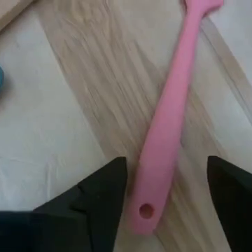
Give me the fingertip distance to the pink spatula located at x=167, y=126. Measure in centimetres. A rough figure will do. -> 2
